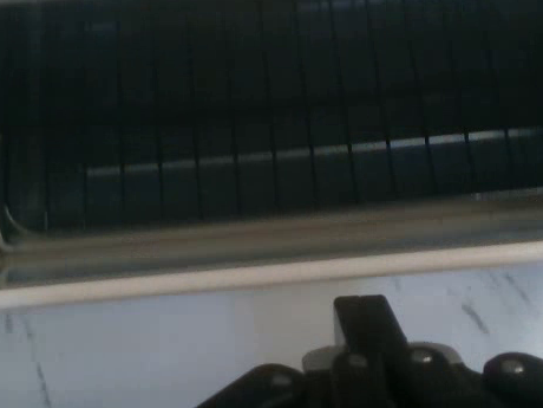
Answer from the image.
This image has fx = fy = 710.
[request] Not the pixel distance, the real one: how far is pixel (116, 386) from the rack @ (270, 114)? A rough figure will do. Answer in a sentence.
[reply] The distance is about 205mm.
[request] Of pixel (538, 396) and pixel (28, 173), which is a longer way from the camera? Answer in a sentence.
[reply] It's pixel (28, 173).
[request] depth of the rack @ (270, 114)
A rough figure will do. Tell me briefly.
[reply] Approximately 487mm.
[request] Camera distance of pixel (434, 342)? A rough figure will do. Tell me briefly.
[reply] About 444mm from the camera.
[request] Estimate depth: pixel (380, 45). A rough figure will do. Tell me briefly.
[reply] 502mm or so.
[request] depth from camera for pixel (321, 70)
A rough figure will do. Answer in a sentence.
[reply] It's about 497mm away.
[request] Tell me the distance between the camera and pixel (229, 95). A rough figure will do. Tell me briefly.
[reply] 491mm.
